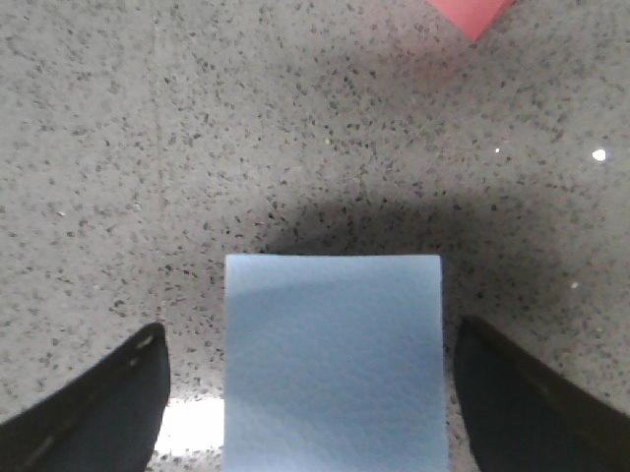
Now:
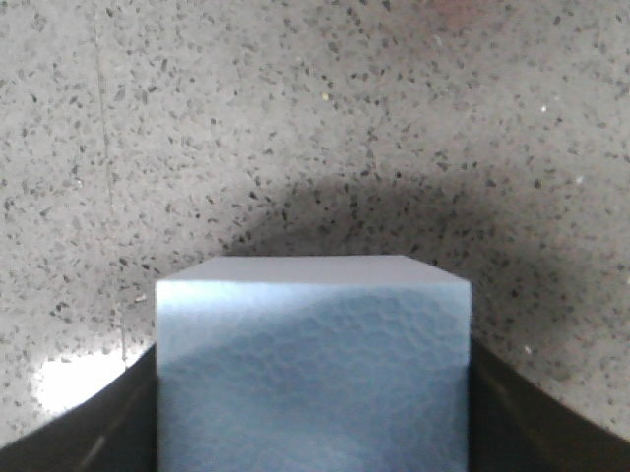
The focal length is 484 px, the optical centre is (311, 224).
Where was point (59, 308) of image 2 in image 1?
[116, 305]
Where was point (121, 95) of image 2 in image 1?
[173, 141]
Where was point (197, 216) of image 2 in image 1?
[227, 232]
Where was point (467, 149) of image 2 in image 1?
[437, 181]
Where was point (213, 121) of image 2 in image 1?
[241, 160]
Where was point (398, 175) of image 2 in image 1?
[384, 200]
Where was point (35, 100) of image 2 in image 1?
[108, 144]
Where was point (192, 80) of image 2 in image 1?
[227, 129]
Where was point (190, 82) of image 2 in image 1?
[225, 131]
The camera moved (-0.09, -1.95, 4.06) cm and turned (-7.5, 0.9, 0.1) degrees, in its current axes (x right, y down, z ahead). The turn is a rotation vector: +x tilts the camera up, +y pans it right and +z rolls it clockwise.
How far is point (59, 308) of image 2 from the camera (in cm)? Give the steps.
Same point in image 1: (116, 305)
Lens distortion: small
Corrected for the turn = (116, 305) rotated by (7.5, -0.9, -0.1) degrees = (110, 242)
Shift in y = 242 - 308 = -66 px
Pixels from centre = 242 - 224 = 18 px
Depth = (focal length * move down - pixels from centre * move ahead) / shift = (484 * (-1.95) - 18 * 4.06) / (-66) = (-943.8 - 73.08) / (-66) = -1016.88 / (-66) = 15.4 cm
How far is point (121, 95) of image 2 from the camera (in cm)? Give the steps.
Same point in image 1: (173, 141)
Lens distortion: small
Corrected for the turn = (173, 141) rotated by (7.5, -0.9, -0.1) degrees = (160, 74)
Shift in x = 160 - 121 = 39 px
Pixels from centre = 160 - 311 = -151 px
Depth = (focal length * move right - pixels from centre * move ahead) / shift = (484 * (-0.09) - (-151) * 4.06) / 39 = (-43.56 - (-613.06)) / 39 = 569.5 / 39 = 14.6 cm
